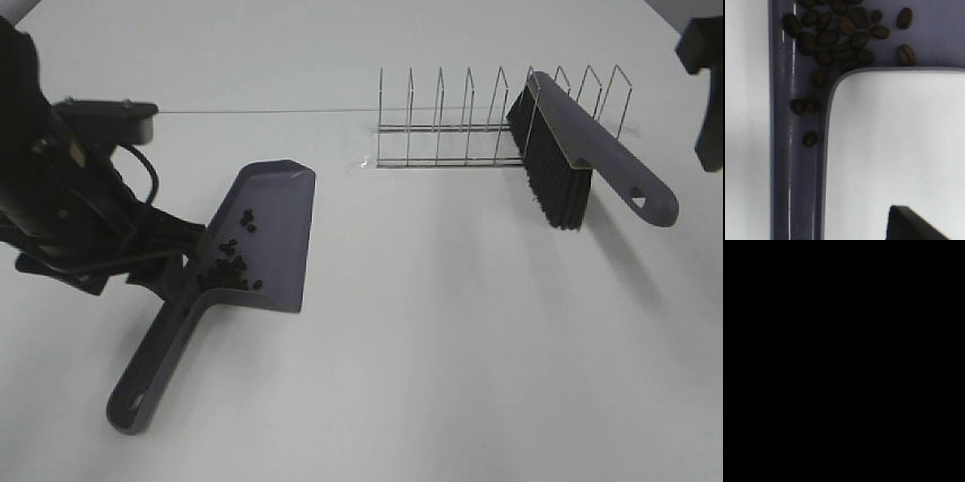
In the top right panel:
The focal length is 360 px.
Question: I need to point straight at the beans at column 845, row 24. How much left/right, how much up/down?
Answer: Slide 2.6 cm to the right and 6.2 cm up.

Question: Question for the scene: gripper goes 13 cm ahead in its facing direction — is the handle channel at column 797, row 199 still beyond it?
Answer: nope

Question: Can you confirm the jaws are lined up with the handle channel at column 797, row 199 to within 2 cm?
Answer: nope

